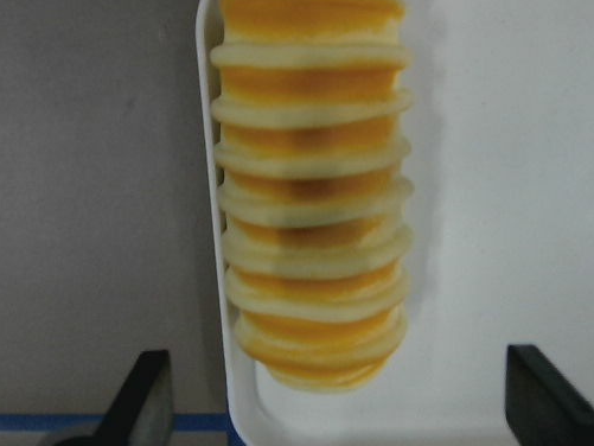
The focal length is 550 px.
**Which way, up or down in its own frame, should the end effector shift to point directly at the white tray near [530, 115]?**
up

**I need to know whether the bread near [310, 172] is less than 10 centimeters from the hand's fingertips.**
yes

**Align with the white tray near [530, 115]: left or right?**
right

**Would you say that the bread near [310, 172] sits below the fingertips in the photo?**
no

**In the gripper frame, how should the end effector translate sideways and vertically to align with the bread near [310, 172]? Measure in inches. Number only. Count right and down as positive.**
[-0.3, -2.1]

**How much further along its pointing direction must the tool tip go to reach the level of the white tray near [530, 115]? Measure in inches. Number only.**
2.1

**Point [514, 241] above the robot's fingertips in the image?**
yes

